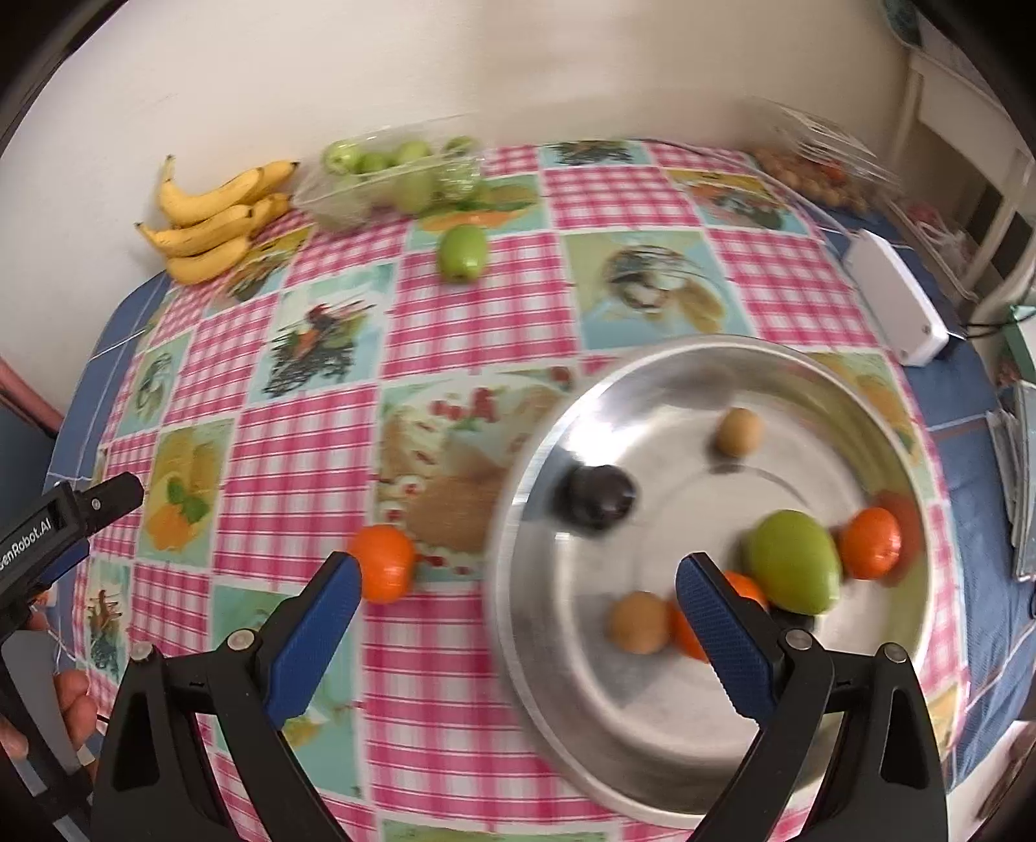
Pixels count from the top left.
Starting your eye at the dark plum in the image and moving it to the orange at pixel 386,563, does your gaze move right or left?
Answer: left
Tracing a straight line with your finger from the orange at pixel 386,563 toward the dark plum, do you move right or left?
Answer: right
